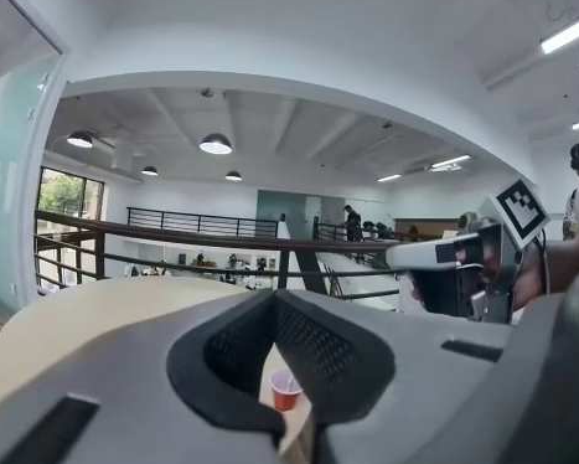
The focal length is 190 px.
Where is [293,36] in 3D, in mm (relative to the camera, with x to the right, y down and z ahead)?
(62, -1530, 1004)

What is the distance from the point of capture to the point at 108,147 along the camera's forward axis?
8.291 feet

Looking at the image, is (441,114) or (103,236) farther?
(441,114)

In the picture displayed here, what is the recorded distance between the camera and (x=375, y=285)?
163.09 inches

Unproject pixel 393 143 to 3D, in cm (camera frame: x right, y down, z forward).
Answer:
(293.0, -234.6, 446.5)

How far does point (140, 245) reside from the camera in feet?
19.363

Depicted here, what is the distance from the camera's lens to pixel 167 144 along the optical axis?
4.354 metres

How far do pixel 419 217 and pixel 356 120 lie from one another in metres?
5.237

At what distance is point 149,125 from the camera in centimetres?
329.8

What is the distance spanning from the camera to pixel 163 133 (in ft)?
12.303

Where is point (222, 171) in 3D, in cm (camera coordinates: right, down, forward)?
(-217.9, -192.7, 561.0)

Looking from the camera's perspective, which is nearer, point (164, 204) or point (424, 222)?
point (164, 204)

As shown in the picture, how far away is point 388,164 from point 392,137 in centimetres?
219.8

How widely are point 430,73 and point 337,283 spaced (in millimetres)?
5264

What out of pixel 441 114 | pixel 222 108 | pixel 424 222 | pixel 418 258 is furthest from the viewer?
pixel 424 222

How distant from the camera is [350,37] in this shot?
1.092 meters

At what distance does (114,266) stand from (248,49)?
251.37 inches

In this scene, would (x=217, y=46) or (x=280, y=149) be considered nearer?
(x=217, y=46)

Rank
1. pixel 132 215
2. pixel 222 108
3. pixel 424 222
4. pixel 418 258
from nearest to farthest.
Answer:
pixel 418 258
pixel 222 108
pixel 132 215
pixel 424 222

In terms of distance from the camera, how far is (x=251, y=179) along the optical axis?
5.921m

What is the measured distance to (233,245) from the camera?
1.159 metres

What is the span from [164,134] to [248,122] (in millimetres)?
2301

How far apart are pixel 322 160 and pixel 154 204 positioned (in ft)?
19.605
